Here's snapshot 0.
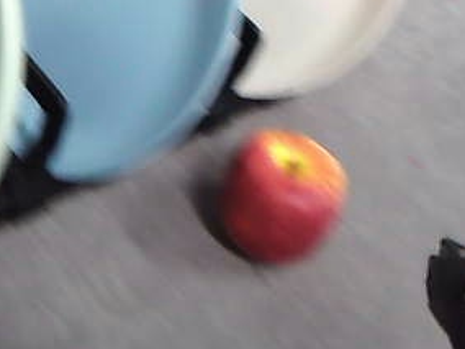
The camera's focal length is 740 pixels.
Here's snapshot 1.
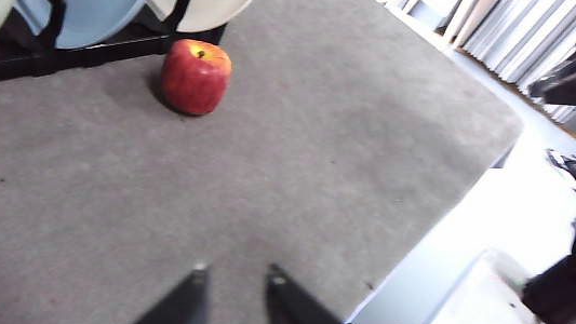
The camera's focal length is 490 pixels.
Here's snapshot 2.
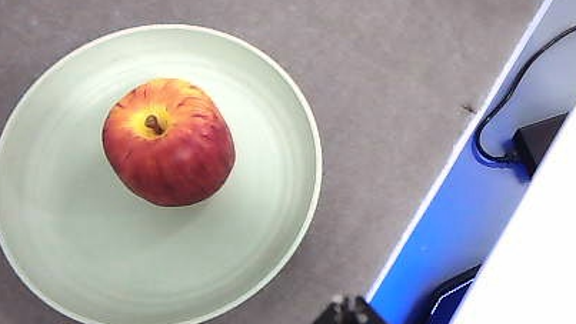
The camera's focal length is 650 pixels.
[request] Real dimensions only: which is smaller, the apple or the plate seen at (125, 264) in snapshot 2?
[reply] The apple
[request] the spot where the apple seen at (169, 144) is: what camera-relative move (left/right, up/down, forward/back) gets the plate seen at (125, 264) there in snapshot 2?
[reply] 0.041 metres right / 0.071 metres up / 0.049 metres back
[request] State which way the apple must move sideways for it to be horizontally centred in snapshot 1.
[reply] Right
